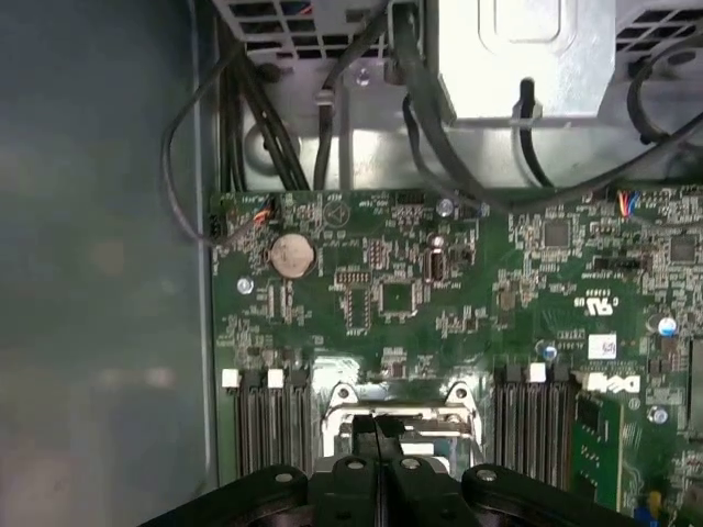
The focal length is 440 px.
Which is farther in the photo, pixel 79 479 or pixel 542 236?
pixel 542 236

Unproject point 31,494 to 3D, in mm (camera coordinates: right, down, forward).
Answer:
(-73, 52, 99)

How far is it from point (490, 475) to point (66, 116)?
0.14 m

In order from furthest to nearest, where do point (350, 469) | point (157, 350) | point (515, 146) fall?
point (515, 146) > point (157, 350) > point (350, 469)

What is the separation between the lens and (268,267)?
0.21 metres

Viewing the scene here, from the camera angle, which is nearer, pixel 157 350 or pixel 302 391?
pixel 157 350

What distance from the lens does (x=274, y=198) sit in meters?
0.19

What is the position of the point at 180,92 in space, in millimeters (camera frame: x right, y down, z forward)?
(-70, -73, 181)

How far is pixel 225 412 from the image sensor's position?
0.21 meters

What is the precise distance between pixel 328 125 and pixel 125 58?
9.9 cm

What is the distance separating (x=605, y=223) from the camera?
201mm

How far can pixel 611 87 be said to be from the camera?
0.21m

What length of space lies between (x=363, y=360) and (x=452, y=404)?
47 millimetres

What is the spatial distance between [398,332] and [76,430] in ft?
0.44

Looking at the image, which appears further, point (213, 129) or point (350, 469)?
point (213, 129)

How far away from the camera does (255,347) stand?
0.21m

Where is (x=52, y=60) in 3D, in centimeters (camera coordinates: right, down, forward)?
(-7.4, -5.2, 10.8)

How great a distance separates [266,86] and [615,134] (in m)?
0.17

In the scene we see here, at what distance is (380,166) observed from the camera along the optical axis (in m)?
0.22

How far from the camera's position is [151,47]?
0.516 ft

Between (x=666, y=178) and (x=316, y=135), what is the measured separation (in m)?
0.17

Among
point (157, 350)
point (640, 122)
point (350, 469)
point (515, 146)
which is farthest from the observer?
point (515, 146)

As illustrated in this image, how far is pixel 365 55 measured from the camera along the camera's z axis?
20.4 centimetres
